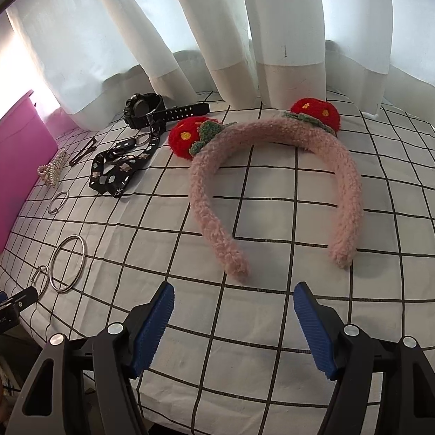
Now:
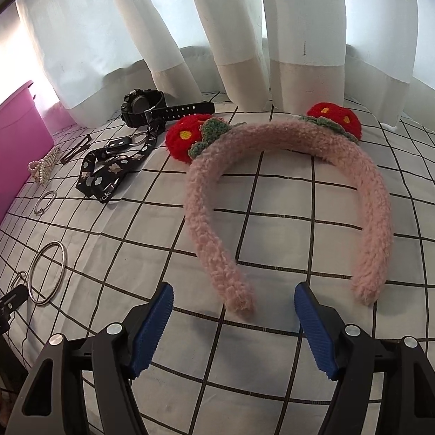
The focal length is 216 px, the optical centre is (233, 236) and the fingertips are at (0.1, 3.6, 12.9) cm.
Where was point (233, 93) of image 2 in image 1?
[225, 93]
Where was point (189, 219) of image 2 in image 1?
[193, 205]
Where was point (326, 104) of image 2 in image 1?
[308, 100]
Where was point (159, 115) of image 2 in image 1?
[159, 117]
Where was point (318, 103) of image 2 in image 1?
[300, 99]
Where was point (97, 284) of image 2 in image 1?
[117, 266]
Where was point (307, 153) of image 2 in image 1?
[291, 144]
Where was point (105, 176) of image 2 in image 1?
[117, 174]
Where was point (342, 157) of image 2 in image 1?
[320, 147]
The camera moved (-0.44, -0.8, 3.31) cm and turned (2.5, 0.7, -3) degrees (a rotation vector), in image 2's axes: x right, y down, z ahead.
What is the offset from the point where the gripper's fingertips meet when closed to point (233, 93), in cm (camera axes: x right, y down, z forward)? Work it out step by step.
In image 1: (225, 93)
Lens distortion: too large to triangulate
Estimated depth ~ 22.2 cm
Right of the camera ~ 0.0 cm
Down from the camera ~ -17.5 cm
From the fingertips = (right, down, depth) - fingertips = (0.0, -17.5, 22.2) - (0.1, 3.6, 12.9) = (-0.1, -21.1, 9.3) cm
Between the fingers? no
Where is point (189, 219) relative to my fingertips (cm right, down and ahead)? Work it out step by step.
In image 1: (193, 205)
Lens distortion: small
With the camera's turn undone = (193, 205) rotated by (-2.5, -0.7, 3) degrees = (192, 212)
Disparity in y = 212 - 219 = -7 px, too small to triangulate
Estimated depth ~ 12.7 cm
Right of the camera = (x - centre x) * depth / focal length = (189 - 233) * 12.7 / 216 = -2.6 cm
Down from the camera = (y - centre y) * depth / focal length = (219 - 236) * 12.7 / 216 = -1.0 cm
From the fingertips = (right, down, depth) - fingertips = (-2.6, -1.0, 12.7) - (0.1, 3.6, 12.9) = (-2.7, -4.6, -0.2) cm
Between the fingers? no
